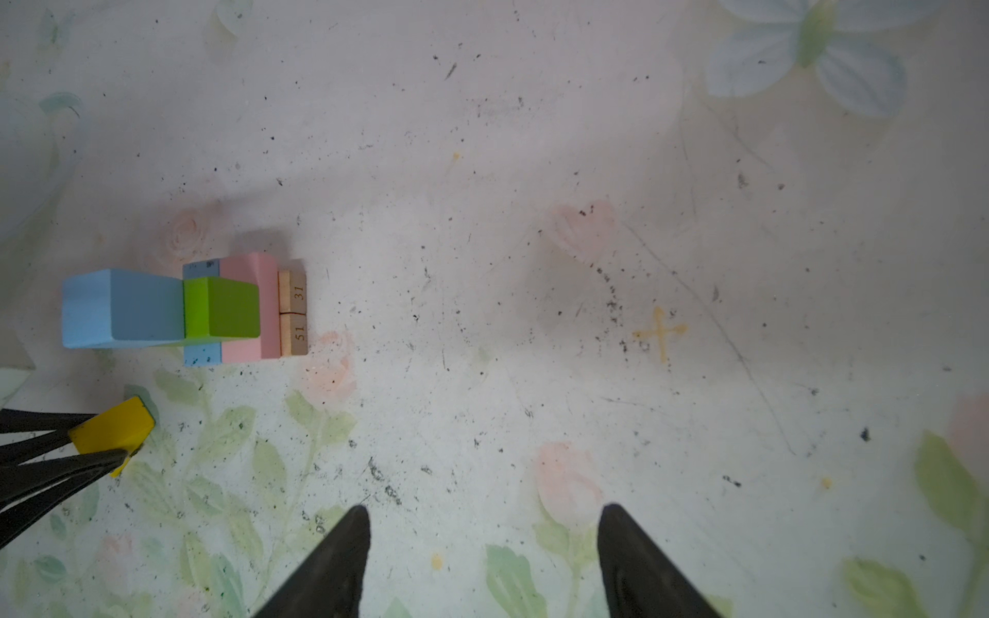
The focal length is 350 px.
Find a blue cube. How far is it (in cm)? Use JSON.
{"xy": [121, 307], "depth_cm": 15.1}
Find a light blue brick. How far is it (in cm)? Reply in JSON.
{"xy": [201, 355], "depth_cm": 21.0}
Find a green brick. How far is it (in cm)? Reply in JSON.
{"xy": [221, 301], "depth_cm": 17.9}
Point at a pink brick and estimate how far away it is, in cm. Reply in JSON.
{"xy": [252, 267], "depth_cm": 20.4}
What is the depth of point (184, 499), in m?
0.24
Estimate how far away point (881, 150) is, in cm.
16.2
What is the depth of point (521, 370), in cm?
19.5
